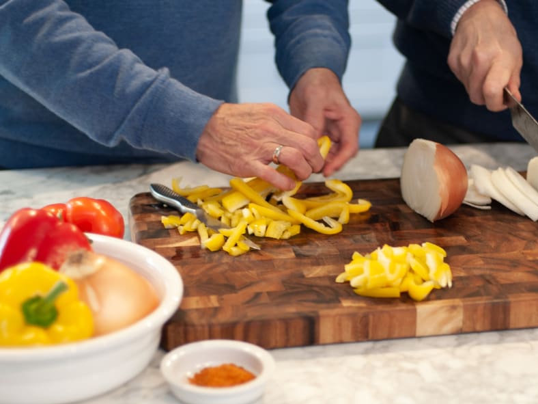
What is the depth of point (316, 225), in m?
1.283
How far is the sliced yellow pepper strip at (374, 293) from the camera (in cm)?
107.3
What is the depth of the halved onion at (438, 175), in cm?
134.7
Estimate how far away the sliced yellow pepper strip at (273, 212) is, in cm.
128.3
